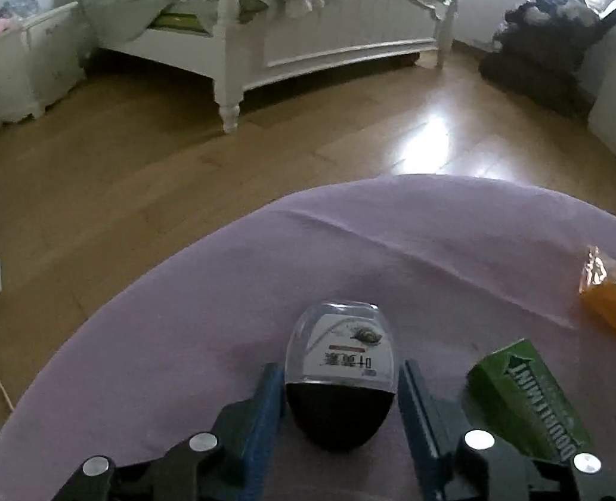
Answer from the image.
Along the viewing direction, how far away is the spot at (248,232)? 165 mm
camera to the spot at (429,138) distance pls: 1467 mm
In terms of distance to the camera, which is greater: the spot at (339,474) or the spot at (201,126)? the spot at (201,126)
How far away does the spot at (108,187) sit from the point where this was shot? 1119 mm
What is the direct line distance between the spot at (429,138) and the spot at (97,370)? 1570 mm
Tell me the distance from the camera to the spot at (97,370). 115 mm
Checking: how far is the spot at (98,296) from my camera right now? 820 mm
